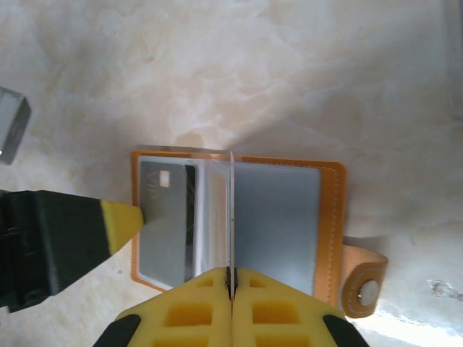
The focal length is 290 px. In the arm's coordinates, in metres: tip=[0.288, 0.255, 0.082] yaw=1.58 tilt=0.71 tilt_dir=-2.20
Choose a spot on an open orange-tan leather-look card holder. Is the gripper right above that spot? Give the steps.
Open orange-tan leather-look card holder: at (329, 217)
Where the gripper would land: (302, 240)
Offset right in the picture ≈ 0.012 m
Offset up in the picture ≈ 0.013 m
Picture right, in the arm's axes = (cos(yaw), sin(yaw)) = (cos(1.58), sin(1.58)) = (-0.009, 1.000)
Picture up, in the arm's axes = (-sin(yaw), cos(yaw)) = (-1.000, -0.009)
Move = offset right × picture right + offset up × picture up = 0.012 × (-0.009, 1.000) + 0.013 × (-1.000, -0.009) = (-0.013, 0.012) m
Target = tip + move = (0.288, 0.255) + (-0.013, 0.012) = (0.275, 0.267) m
Length of the move = √((-0.013)² + 0.012²) = 0.018 m
Lined up (within 0.02 m)? 0.018 < 0.02, so yes
